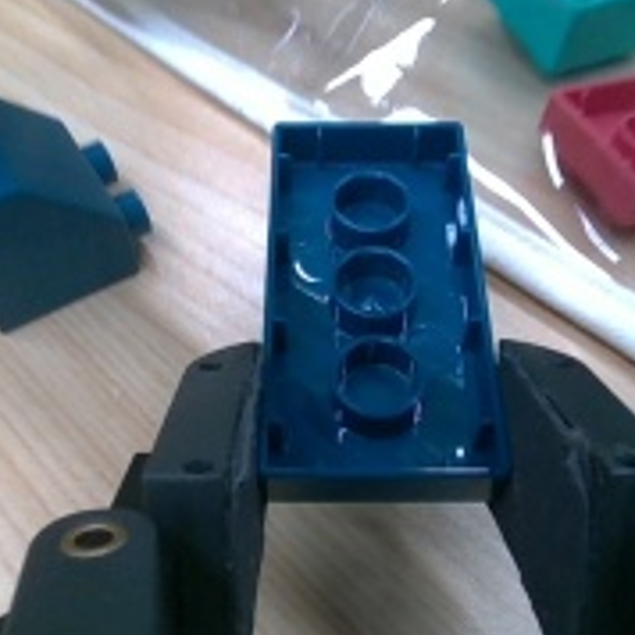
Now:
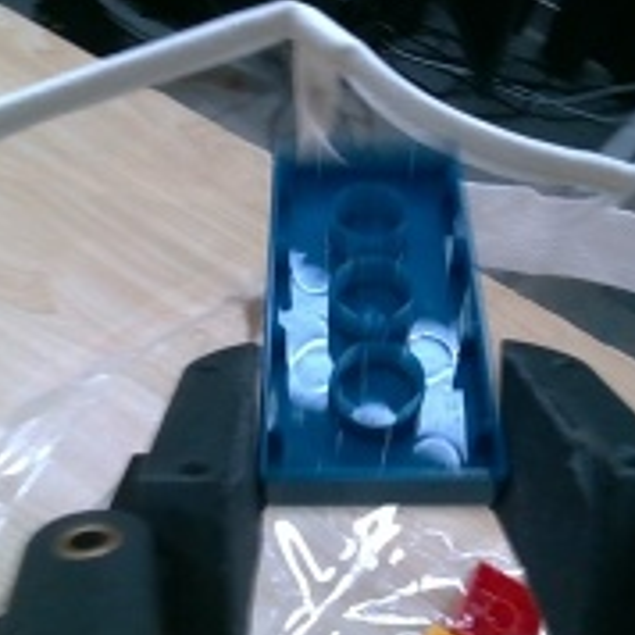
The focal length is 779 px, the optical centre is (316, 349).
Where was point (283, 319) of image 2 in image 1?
moved
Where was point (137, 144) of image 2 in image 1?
out of view
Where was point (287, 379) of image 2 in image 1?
moved
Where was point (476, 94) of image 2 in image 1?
out of view
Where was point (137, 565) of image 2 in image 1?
on the gripper
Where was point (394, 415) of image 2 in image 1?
moved
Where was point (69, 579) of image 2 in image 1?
on the gripper
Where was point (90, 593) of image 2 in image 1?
on the gripper
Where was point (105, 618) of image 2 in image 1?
on the gripper
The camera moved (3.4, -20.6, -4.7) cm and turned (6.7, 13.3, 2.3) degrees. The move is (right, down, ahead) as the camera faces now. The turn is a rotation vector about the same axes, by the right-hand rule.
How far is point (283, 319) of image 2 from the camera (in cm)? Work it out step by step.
Match in image 1: it moved, so can't triangulate
Depth by eye: about 11.0 cm
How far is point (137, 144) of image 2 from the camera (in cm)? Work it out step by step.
Match in image 1: out of view, so can't triangulate
Depth by eye: about 46.7 cm
